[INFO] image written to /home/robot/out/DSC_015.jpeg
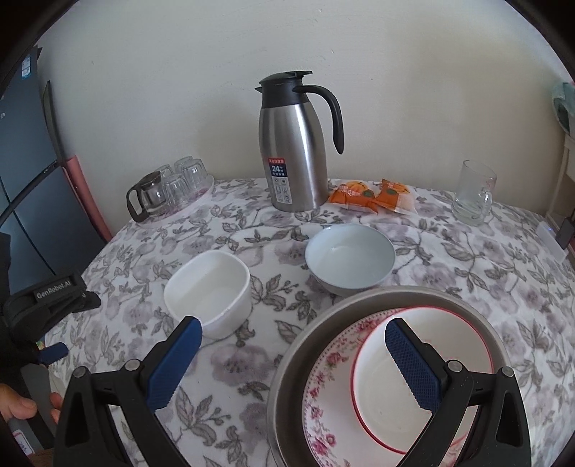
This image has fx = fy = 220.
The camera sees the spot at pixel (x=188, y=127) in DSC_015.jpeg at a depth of 55.3 centimetres.
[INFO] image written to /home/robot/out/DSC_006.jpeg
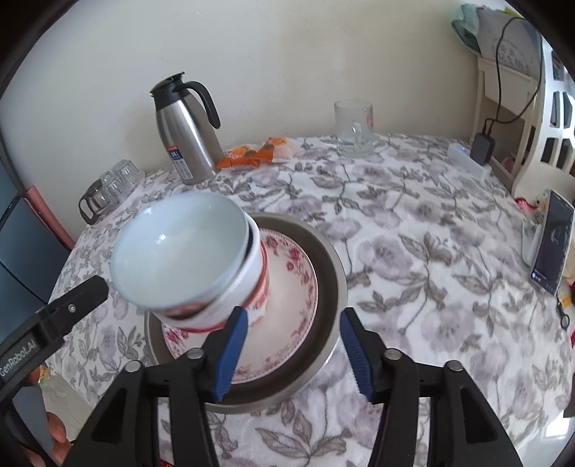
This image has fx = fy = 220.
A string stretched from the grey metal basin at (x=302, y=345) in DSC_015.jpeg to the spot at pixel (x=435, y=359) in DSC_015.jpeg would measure 13.7 centimetres.
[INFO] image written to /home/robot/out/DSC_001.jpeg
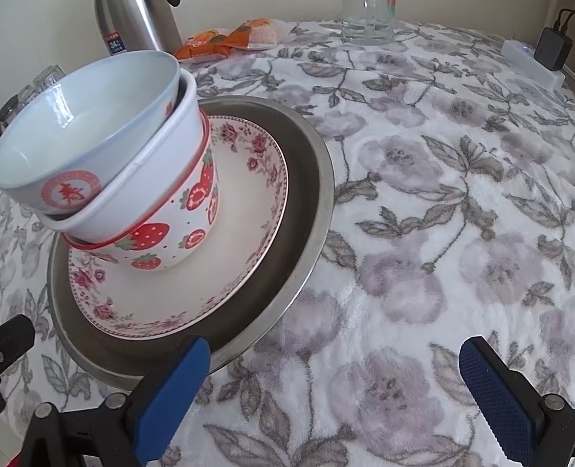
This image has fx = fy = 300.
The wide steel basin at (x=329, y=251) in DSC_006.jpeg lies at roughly 22.1 centimetres from the camera.
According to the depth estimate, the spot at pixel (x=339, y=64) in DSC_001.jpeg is 34.1 centimetres from the camera.
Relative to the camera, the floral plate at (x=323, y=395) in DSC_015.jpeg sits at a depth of 16.3 centimetres.
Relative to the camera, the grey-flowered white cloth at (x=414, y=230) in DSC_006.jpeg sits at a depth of 28.7 centimetres.
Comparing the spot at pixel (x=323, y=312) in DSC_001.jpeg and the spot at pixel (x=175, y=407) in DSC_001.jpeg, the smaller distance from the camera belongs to the spot at pixel (x=175, y=407) in DSC_001.jpeg.
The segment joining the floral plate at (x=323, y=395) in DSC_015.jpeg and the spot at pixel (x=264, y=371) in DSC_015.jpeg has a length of 8.6 centimetres.
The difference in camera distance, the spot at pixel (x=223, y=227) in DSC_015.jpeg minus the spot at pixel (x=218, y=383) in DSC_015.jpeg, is 22.5 centimetres.
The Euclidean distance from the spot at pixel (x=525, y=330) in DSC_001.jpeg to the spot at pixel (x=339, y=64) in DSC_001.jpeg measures 35.7 centimetres.
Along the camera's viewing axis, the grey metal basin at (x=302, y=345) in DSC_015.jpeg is 18.8 centimetres out.
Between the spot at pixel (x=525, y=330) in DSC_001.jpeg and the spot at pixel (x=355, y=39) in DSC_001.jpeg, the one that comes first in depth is the spot at pixel (x=525, y=330) in DSC_001.jpeg.
